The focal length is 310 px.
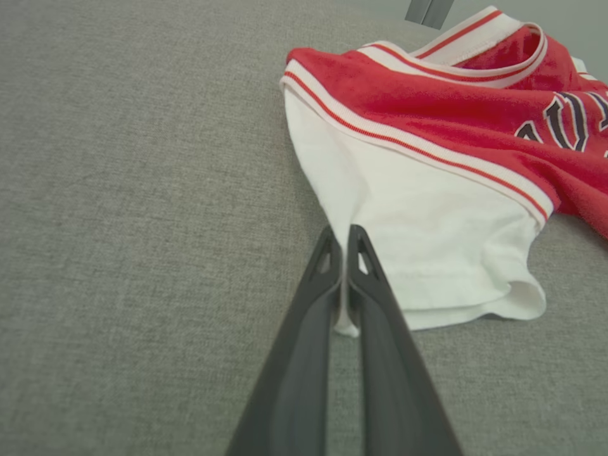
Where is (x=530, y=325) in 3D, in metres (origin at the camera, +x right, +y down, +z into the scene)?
(0.103, 0.044, 0.129)

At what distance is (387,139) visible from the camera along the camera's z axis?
0.541 ft

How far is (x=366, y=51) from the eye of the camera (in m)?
0.185

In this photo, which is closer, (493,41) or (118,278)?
(118,278)

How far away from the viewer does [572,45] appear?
53.1cm

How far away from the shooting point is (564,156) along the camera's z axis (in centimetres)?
15.7

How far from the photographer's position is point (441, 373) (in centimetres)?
11.7

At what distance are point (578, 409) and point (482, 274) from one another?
67 millimetres

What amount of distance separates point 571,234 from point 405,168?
0.340 ft

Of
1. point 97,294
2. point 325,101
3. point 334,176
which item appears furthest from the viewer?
point 325,101

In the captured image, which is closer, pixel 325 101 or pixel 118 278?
pixel 118 278

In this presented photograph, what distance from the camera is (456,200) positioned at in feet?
0.476

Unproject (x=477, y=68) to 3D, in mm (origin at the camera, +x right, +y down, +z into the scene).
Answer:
(112, -103, 181)

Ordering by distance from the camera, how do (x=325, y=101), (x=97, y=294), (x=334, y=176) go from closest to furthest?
(x=97, y=294)
(x=334, y=176)
(x=325, y=101)

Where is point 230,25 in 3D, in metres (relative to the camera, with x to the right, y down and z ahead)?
(-0.052, -0.144, 0.216)

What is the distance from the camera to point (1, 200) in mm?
128

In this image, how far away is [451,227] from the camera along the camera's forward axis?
13.7 centimetres

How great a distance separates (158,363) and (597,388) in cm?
18.0

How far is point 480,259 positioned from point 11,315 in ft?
0.602

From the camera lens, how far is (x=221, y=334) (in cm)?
11.5

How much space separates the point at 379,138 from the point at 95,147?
0.455 ft

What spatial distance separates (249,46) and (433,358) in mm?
213
